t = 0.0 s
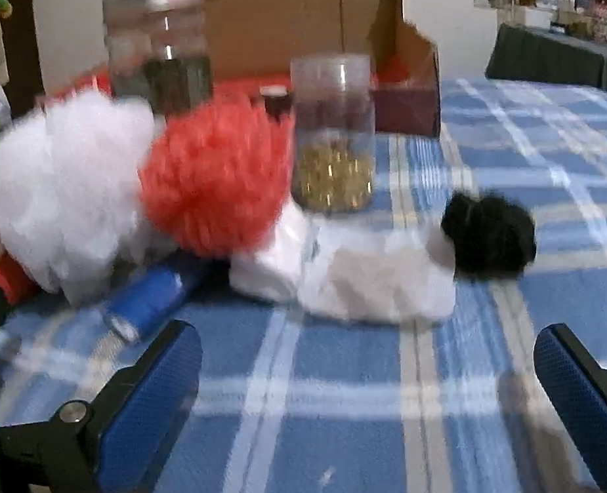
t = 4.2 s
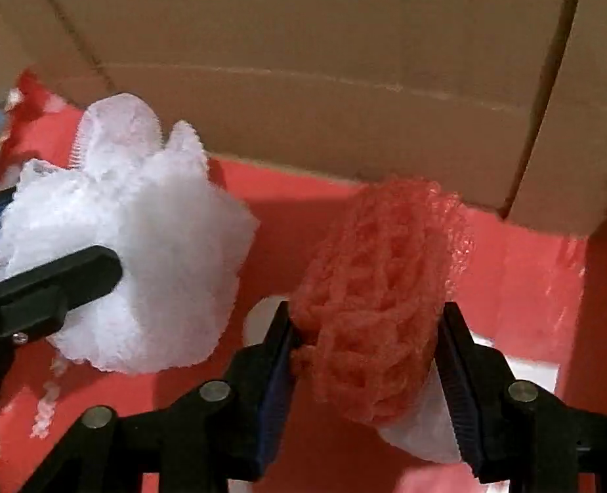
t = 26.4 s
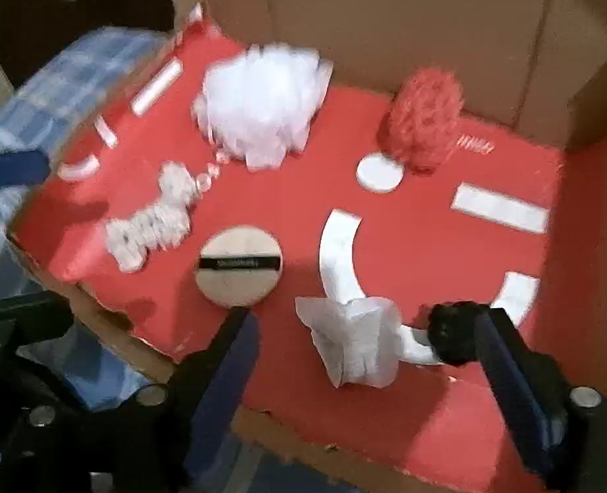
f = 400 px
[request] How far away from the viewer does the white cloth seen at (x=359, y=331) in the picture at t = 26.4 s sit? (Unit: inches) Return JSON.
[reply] {"value_in": 8.1}
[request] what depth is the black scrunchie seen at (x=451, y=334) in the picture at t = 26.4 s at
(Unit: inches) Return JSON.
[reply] {"value_in": 7.3}
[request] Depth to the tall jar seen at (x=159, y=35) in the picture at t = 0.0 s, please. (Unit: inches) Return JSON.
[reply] {"value_in": 6.5}
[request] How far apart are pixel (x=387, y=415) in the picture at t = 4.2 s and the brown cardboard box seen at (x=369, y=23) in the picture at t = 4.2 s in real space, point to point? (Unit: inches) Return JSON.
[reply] {"value_in": 4.5}
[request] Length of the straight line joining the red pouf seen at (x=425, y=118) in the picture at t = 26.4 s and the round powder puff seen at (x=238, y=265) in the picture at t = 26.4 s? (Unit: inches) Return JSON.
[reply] {"value_in": 5.6}
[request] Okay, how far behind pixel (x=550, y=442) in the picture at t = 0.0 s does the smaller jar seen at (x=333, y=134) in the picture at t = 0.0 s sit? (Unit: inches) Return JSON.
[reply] {"value_in": 4.0}
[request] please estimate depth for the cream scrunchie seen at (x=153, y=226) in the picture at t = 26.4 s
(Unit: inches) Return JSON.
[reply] {"value_in": 10.2}
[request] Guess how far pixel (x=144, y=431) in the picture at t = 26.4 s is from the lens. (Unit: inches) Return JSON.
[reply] {"value_in": 2.8}
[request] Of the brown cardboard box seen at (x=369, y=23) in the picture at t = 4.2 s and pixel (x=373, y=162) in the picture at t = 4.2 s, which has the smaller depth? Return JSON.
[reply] {"value": "brown cardboard box seen at (x=369, y=23) in the picture at t = 4.2 s"}
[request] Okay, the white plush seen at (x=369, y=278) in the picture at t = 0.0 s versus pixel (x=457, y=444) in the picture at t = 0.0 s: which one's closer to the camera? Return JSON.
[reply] {"value": "pixel (x=457, y=444) in the picture at t = 0.0 s"}
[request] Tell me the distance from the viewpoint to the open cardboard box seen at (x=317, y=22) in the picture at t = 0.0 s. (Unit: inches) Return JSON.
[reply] {"value_in": 18.5}
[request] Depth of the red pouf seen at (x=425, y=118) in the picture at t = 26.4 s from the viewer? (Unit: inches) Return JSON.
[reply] {"value_in": 8.9}
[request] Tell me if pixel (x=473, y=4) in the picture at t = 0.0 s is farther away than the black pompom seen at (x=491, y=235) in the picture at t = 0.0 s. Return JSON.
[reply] {"value": true}
